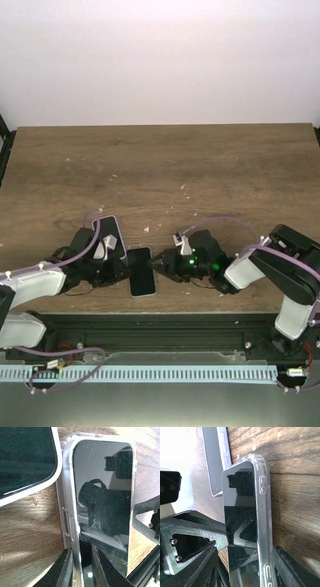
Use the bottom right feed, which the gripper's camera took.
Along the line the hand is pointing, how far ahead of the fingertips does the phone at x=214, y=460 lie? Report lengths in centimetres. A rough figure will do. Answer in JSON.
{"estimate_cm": 12}
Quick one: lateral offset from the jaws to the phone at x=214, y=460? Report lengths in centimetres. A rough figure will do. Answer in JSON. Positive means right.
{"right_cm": -4}
